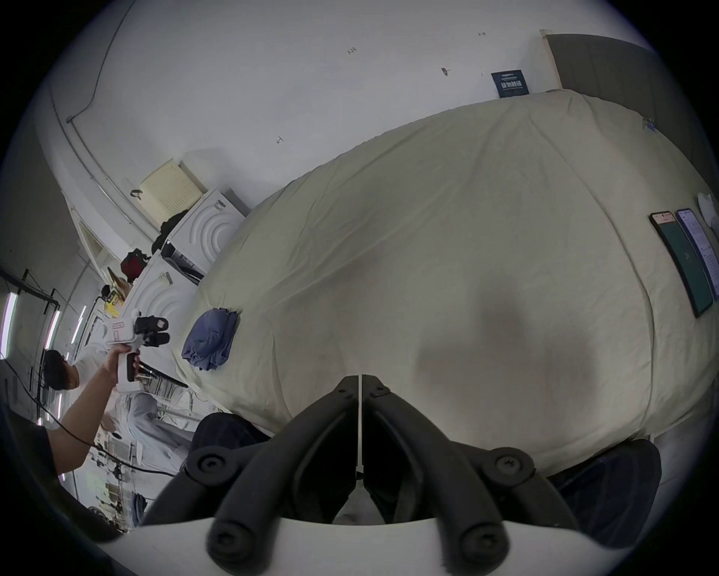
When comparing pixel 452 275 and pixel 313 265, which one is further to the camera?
pixel 313 265

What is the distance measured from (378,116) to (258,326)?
1.090 metres

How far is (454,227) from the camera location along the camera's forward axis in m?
0.271

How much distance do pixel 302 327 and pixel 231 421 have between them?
225 mm

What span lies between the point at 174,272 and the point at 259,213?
622mm

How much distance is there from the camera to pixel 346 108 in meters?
0.834

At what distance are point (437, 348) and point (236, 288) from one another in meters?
0.585

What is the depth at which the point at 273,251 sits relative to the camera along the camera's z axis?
0.561 meters

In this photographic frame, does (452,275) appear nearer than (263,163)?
Yes

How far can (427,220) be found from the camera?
30.6 cm

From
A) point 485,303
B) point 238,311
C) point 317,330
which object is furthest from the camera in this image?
point 238,311

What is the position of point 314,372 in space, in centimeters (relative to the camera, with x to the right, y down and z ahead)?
(-5.8, 10.7, 25.4)

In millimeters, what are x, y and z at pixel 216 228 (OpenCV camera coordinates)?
(-968, -403, 1193)

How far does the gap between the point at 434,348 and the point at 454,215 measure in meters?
0.199

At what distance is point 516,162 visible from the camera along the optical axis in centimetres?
27.1

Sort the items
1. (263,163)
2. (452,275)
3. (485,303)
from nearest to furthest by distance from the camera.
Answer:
(485,303), (452,275), (263,163)

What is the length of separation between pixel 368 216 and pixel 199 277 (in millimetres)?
1259

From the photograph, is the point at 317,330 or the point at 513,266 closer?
the point at 513,266

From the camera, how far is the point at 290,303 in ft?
1.201

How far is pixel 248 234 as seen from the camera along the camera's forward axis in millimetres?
886

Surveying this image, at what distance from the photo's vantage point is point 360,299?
0.936 feet

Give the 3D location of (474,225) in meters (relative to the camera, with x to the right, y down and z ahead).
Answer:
(0.156, -0.084, 0.254)

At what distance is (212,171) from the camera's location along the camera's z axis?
1.221 m
